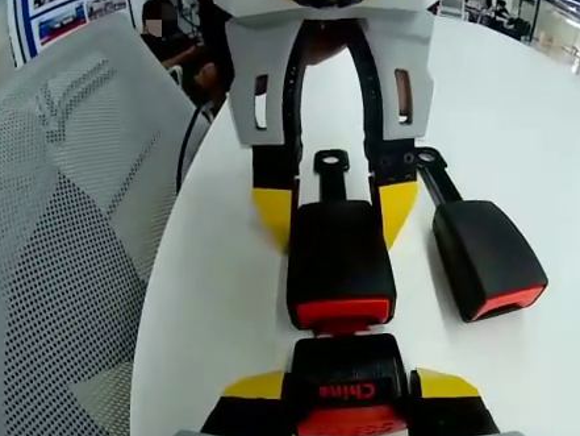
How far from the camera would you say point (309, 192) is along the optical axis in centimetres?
20.4

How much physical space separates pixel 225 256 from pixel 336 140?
147mm

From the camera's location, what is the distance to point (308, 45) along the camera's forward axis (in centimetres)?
11.9

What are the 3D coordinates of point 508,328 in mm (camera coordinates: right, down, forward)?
(120, 59, 111)

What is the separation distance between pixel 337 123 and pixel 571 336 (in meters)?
0.276

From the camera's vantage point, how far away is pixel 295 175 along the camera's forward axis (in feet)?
0.461

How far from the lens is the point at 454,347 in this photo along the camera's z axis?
0.113 m

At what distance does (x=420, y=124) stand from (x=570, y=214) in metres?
0.189

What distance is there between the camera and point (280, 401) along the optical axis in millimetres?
78

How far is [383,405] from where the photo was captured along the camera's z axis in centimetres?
8.4

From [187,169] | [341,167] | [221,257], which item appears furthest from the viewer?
[187,169]

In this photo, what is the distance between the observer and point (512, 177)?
0.637ft

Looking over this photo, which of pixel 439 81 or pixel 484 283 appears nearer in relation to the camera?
pixel 484 283

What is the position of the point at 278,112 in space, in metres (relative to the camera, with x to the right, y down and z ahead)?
(-0.007, -0.049, 0.125)

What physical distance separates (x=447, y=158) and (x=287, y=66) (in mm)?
174

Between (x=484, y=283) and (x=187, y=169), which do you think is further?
(x=187, y=169)

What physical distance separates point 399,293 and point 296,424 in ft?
0.292

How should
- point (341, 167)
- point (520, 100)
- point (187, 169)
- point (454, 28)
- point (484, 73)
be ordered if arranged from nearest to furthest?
point (341, 167), point (187, 169), point (520, 100), point (484, 73), point (454, 28)

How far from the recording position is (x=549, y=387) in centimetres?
8.0

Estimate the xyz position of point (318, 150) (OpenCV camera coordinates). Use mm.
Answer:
(24, -60, 242)

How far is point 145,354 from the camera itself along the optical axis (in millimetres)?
138

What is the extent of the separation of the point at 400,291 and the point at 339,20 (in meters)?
0.144

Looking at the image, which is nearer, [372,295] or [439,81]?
[372,295]
